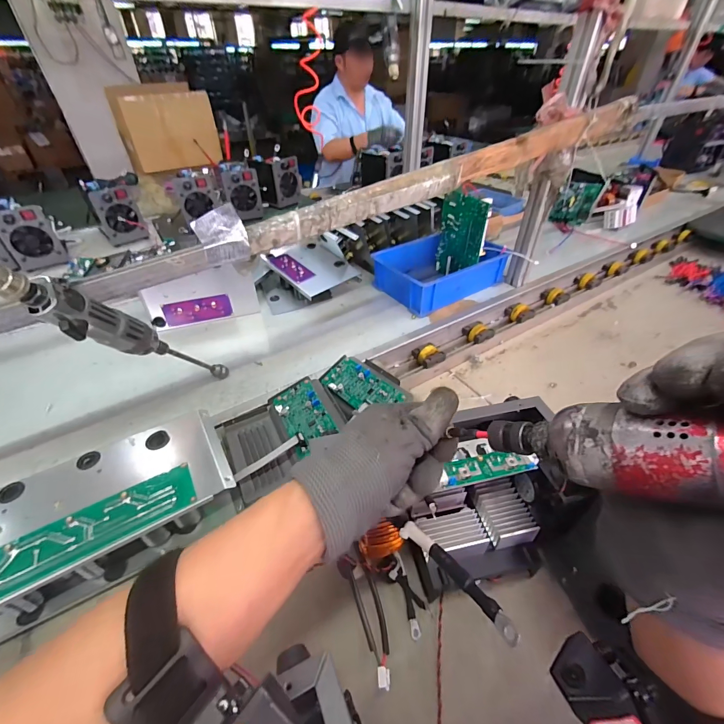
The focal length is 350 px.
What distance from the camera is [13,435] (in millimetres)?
590

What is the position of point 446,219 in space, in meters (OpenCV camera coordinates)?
(0.210, -0.354, 0.862)

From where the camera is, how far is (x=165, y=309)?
75.7 cm

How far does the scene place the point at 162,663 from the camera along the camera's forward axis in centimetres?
15.2

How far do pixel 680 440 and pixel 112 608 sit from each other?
0.25m

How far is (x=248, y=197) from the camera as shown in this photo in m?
1.25

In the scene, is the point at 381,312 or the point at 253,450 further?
the point at 381,312

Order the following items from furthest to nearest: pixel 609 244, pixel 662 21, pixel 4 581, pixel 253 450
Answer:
1. pixel 662 21
2. pixel 609 244
3. pixel 253 450
4. pixel 4 581

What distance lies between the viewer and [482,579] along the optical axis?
0.38 meters

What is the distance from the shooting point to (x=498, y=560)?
1.229 ft

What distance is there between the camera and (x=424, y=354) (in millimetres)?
736

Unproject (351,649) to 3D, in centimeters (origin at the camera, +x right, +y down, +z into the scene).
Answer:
(-1.0, 29.1, 35.3)

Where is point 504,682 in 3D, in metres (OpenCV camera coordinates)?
(0.135, 0.304, 0.330)

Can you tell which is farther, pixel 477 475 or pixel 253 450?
pixel 253 450

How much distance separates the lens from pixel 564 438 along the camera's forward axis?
0.16 m

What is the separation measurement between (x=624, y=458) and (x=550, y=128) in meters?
0.70

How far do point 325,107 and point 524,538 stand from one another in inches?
83.54

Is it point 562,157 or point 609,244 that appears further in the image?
point 609,244

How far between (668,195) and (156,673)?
2.11 meters

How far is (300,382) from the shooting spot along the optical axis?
57.1cm

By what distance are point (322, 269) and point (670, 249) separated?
126.4 cm

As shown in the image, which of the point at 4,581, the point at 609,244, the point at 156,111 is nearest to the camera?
the point at 4,581

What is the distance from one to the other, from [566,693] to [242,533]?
0.629ft
